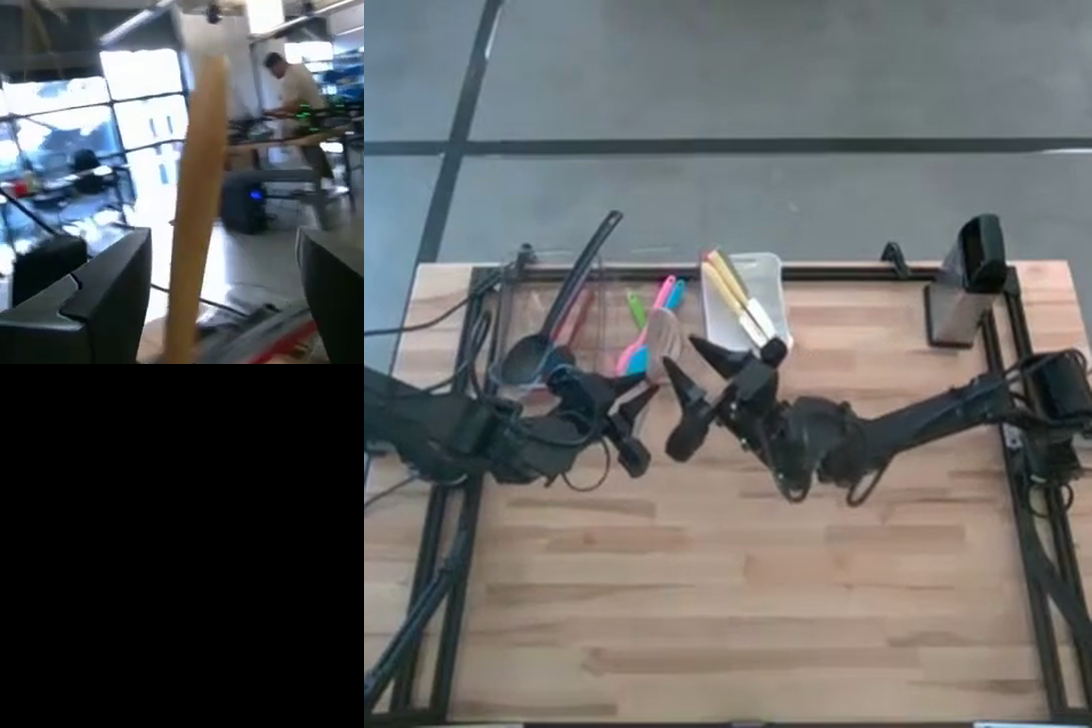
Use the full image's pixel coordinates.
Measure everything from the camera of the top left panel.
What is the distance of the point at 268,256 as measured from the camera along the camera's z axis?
301.8 centimetres

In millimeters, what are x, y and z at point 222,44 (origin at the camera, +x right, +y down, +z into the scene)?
(521, -1767, 4772)

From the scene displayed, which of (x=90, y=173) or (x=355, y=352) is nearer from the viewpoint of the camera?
(x=355, y=352)

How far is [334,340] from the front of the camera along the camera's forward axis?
0.084 m

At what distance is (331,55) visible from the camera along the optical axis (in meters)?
4.724

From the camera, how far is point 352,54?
4.601 metres

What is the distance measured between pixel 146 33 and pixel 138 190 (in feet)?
6.681

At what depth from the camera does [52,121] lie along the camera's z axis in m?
4.418

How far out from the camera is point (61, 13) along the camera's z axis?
4385mm

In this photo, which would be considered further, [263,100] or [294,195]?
[263,100]

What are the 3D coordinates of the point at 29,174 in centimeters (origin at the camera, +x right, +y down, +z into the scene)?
(-174.2, -9.2, 431.4)

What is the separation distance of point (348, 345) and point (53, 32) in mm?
4872

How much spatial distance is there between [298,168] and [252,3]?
8.287ft

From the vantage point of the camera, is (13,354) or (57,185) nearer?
(13,354)

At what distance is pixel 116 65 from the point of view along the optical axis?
469.4 centimetres

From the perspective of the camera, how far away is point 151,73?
191.10 inches

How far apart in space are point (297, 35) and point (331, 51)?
483 mm

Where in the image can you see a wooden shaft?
(197, 208)
